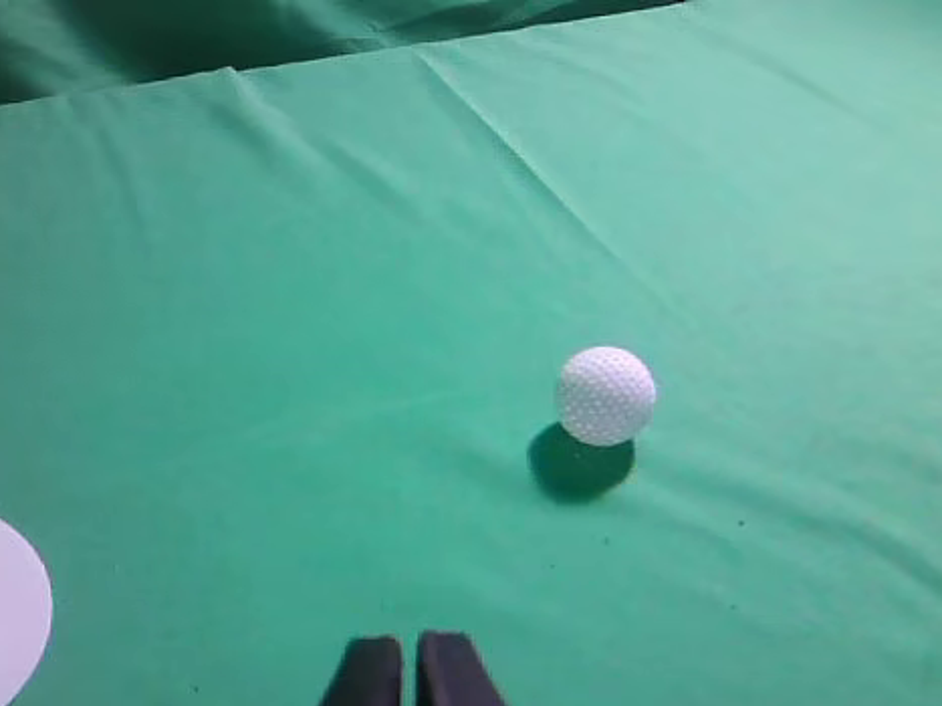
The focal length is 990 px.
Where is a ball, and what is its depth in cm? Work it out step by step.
Position in the image: (608, 388)
Edges: (559, 397), (656, 397)
Apparent size = 656 - 559 = 97 px
Real size ≈ 3.7 cm
Distance from the camera = focal length · real size / apparent size = 990 · 3.7 / 97 = 37.8 cm
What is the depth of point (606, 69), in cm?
66.6
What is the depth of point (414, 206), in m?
0.54
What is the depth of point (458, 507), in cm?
38.1
